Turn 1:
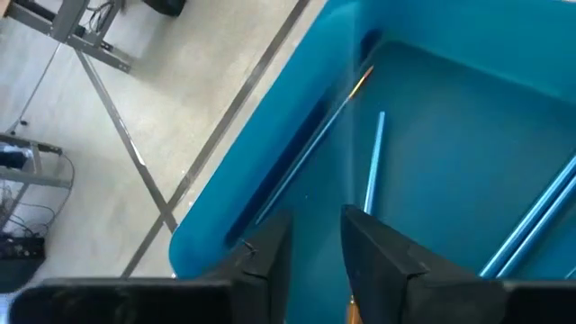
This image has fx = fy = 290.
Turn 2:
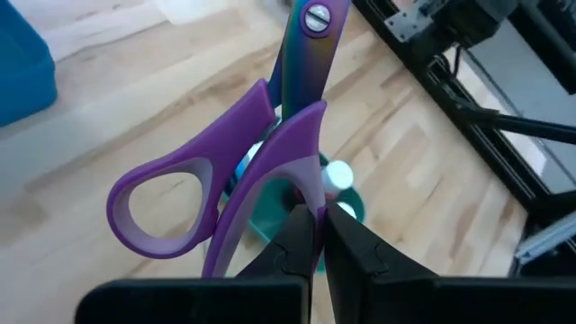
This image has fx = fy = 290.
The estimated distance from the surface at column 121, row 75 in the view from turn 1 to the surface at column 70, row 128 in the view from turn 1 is 3 ft.
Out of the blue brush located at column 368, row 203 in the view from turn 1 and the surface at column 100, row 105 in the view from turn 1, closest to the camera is the blue brush located at column 368, row 203 in the view from turn 1.
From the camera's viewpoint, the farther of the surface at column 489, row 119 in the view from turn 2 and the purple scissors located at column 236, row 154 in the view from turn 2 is the surface at column 489, row 119 in the view from turn 2.
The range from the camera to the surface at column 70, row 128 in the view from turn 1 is 9 ft.
